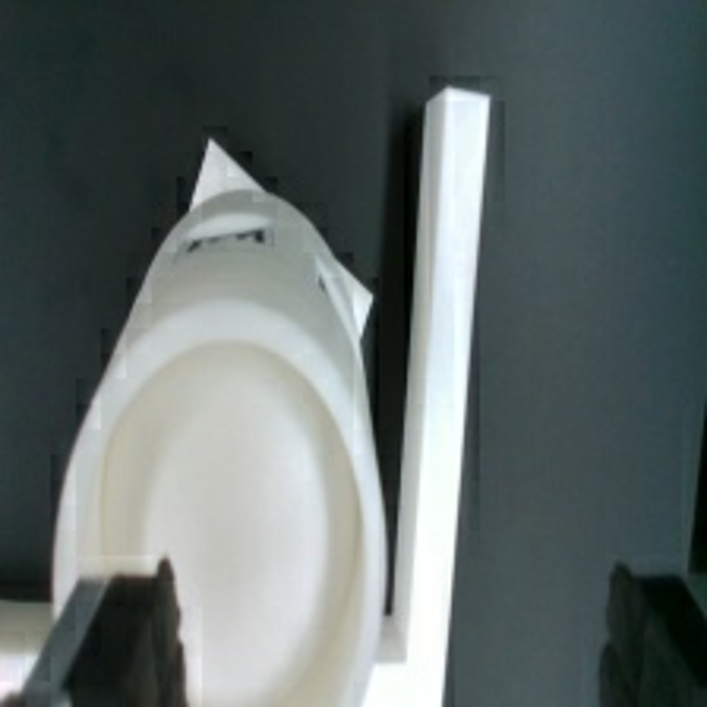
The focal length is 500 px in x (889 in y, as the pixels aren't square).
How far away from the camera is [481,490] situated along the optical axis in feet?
0.884

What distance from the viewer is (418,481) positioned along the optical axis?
0.755ft

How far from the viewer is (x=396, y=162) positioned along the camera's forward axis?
0.246 metres

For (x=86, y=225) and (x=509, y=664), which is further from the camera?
(x=509, y=664)

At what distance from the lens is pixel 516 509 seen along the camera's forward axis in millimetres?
274

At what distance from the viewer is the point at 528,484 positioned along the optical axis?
27.5cm

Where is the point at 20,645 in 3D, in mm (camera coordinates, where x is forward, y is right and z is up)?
(217, -147, -73)

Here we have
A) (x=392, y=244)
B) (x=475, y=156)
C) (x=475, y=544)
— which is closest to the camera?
(x=475, y=156)

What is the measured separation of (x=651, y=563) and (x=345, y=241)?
211 mm

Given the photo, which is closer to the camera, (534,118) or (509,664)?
(534,118)

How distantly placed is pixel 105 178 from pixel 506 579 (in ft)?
0.762

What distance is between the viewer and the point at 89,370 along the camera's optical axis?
0.751 ft

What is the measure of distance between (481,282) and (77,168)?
0.635ft

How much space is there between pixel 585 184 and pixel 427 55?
3.72 inches

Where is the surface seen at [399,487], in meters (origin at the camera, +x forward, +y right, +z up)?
(0.259, 0.021, -0.041)

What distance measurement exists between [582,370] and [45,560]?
0.905 feet

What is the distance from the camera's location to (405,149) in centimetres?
24.6

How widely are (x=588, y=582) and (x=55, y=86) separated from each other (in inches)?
12.06

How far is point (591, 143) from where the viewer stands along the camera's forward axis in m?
0.264

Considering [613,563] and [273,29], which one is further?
[613,563]

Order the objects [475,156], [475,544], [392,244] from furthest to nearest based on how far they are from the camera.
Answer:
[475,544] → [392,244] → [475,156]

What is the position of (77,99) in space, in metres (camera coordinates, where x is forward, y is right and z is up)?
(0.219, -0.123, 0.061)

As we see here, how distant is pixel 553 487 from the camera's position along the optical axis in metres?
0.277
